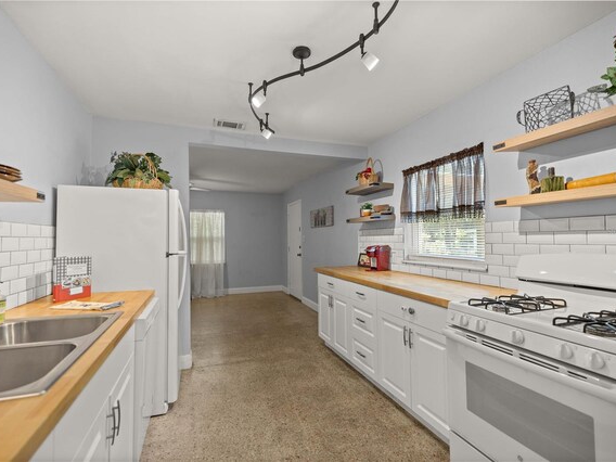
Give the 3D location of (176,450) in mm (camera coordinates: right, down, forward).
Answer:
(-815, 1352, 1953)

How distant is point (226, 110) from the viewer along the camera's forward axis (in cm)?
291

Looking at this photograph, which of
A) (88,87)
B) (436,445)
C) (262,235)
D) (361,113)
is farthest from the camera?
(262,235)

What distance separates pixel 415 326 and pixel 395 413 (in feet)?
2.39

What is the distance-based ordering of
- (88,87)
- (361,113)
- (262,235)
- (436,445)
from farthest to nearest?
(262,235) > (361,113) > (88,87) > (436,445)

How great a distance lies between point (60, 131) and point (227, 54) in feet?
4.44

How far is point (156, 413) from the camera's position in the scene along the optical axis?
2.33 m

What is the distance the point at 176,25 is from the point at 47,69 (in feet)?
3.47

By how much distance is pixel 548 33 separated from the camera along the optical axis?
6.37 ft

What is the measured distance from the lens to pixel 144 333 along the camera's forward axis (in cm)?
174

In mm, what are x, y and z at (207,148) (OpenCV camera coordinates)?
(-1123, -922, 3542)

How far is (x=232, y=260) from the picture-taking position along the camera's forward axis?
7.23m

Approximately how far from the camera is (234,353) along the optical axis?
11.7 feet

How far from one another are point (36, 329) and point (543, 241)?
283cm

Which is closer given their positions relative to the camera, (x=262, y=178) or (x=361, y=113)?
(x=361, y=113)

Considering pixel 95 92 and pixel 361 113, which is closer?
pixel 95 92

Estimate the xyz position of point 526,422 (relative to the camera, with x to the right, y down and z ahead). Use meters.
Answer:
(0.91, 0.80, 1.37)

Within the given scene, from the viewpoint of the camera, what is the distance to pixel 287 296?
22.4 ft

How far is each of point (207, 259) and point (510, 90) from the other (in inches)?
237

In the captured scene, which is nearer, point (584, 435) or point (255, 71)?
point (584, 435)

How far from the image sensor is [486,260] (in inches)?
97.0

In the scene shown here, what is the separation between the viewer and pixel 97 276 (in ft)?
7.22

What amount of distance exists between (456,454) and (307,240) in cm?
451
